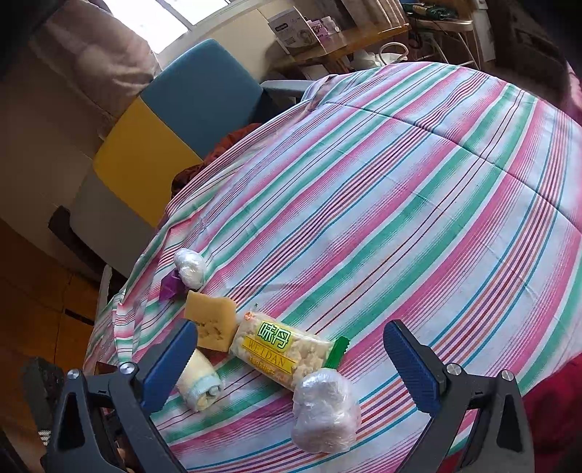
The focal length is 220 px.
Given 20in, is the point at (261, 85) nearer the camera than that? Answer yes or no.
No
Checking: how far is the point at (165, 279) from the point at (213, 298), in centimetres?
About 13.0cm
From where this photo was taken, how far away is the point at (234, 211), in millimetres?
About 334mm
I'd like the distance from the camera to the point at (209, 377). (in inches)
About 7.1in
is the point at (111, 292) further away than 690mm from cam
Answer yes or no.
Yes
